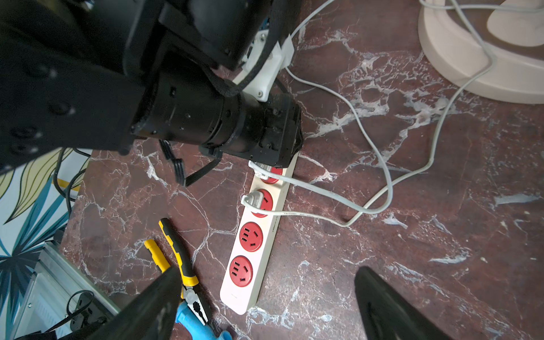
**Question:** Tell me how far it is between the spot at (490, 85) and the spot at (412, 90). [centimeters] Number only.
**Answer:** 6.8

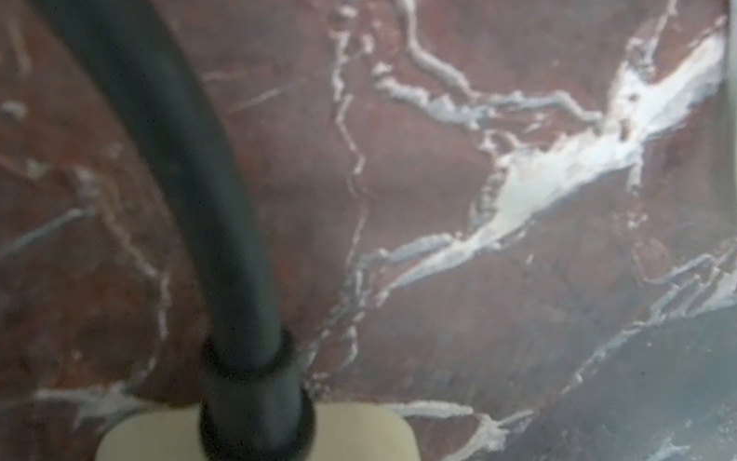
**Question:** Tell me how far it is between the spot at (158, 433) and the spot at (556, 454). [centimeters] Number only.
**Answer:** 12.0

